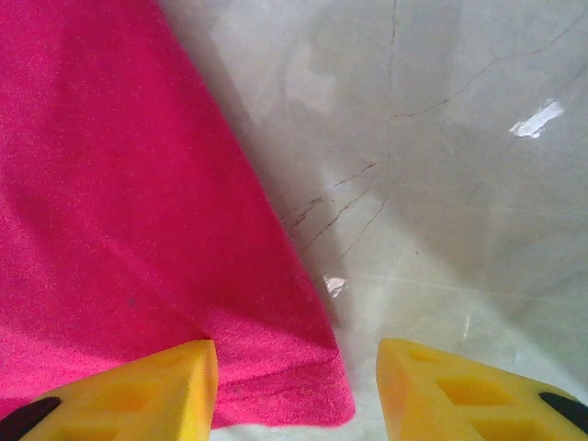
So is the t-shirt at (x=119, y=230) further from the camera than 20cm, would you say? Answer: No.
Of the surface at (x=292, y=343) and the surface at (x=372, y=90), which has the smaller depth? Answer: Going with the surface at (x=372, y=90).
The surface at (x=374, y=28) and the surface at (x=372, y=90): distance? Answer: Around 1.1cm.
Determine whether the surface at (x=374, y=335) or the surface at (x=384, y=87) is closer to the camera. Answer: The surface at (x=384, y=87) is closer to the camera.
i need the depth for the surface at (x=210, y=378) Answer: Around 8.9cm.
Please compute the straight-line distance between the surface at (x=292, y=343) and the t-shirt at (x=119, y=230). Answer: 5.4cm or so.
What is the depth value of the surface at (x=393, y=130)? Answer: Roughly 7.4cm from the viewpoint.
